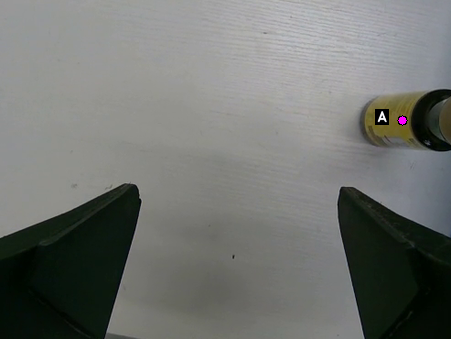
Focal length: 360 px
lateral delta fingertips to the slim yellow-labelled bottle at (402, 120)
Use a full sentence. Seen from the wrist camera, the slim yellow-labelled bottle at (402, 120) is offset from the fingertips by 100 mm to the right.
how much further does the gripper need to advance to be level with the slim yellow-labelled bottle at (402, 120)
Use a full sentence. The axial distance from the jaws to the slim yellow-labelled bottle at (402, 120) is 77 mm.
